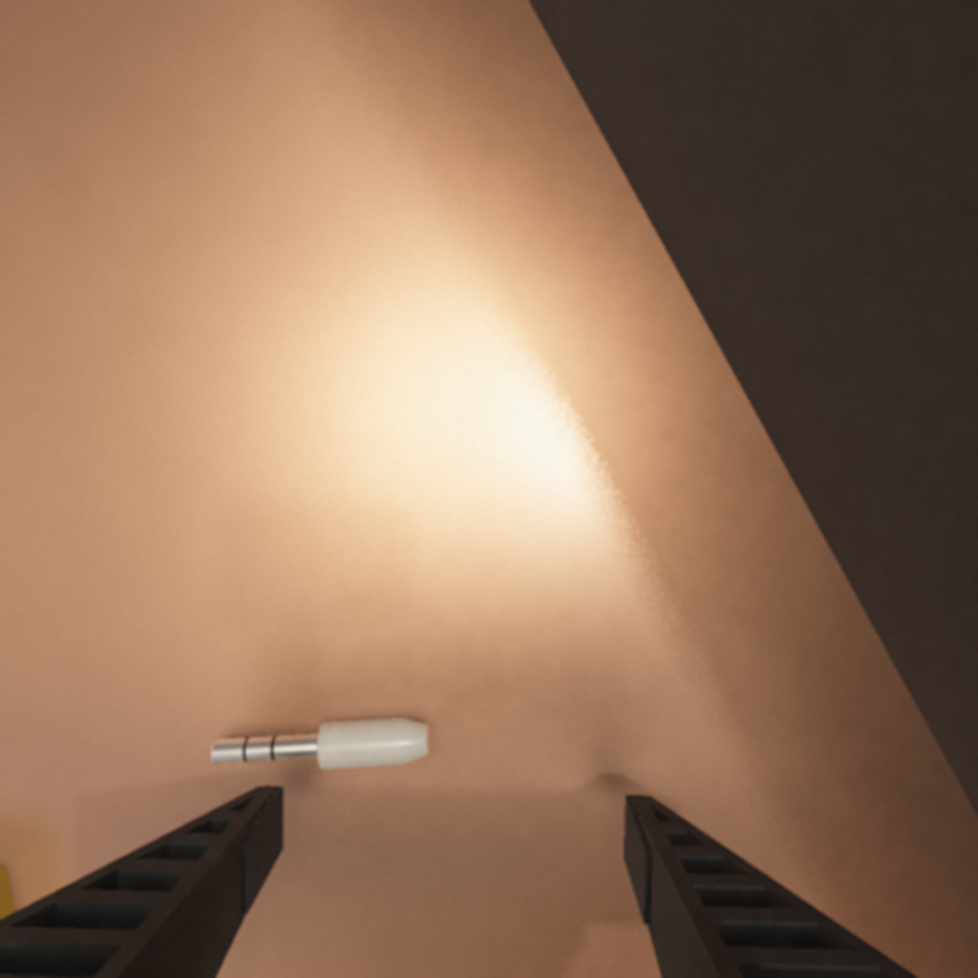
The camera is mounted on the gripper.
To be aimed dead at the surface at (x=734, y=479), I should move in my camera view up.
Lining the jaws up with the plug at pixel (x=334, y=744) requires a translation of 3.2 centimetres to the left and 1.7 centimetres up.
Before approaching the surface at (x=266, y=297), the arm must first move 5.3 centimetres to the left and 13.7 centimetres up.
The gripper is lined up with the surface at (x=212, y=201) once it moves 6.8 centimetres to the left and 16.4 centimetres up.
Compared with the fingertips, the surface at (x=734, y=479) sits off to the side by 7.8 centimetres to the right.
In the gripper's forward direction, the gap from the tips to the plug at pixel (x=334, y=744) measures 0.7 centimetres.
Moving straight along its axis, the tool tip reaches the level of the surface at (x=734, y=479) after 2.4 centimetres.
